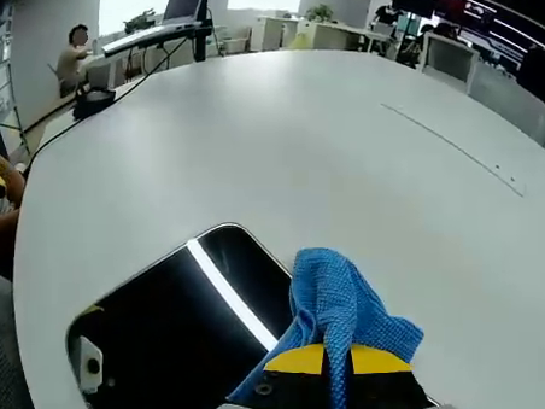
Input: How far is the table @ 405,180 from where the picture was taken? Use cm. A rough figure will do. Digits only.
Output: 23
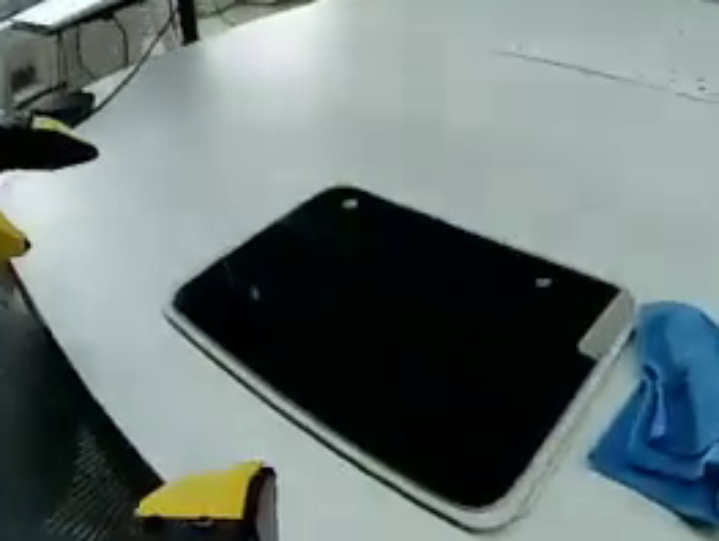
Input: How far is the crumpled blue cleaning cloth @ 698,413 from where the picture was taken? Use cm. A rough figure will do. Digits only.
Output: 19
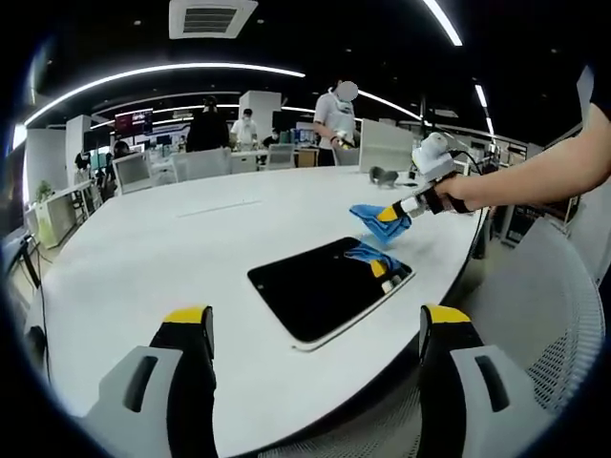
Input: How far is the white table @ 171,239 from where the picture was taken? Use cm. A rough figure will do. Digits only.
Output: 38
